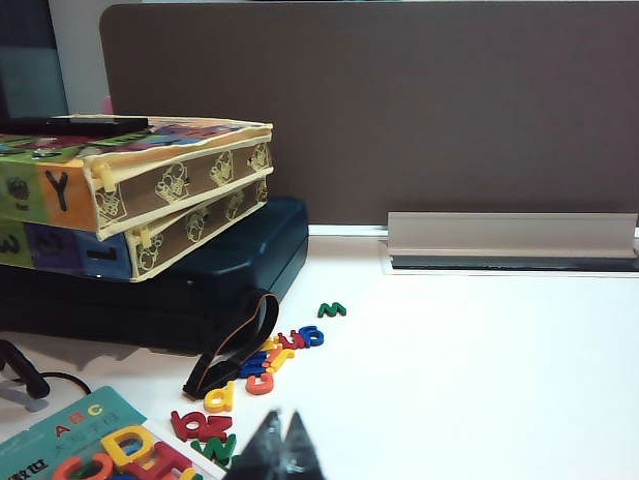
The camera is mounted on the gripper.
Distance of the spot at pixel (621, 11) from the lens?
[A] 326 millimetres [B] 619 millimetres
[B] 619 millimetres
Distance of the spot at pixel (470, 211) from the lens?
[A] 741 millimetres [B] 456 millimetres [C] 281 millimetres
[A] 741 millimetres
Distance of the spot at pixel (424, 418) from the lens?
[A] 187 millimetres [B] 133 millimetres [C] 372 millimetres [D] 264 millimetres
[C] 372 millimetres
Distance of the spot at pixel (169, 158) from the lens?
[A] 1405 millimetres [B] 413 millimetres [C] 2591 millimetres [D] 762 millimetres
[B] 413 millimetres
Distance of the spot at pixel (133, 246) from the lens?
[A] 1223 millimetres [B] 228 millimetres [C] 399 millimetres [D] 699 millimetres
[C] 399 millimetres
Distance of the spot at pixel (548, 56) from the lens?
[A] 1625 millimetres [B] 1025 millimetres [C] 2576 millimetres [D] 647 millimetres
[D] 647 millimetres
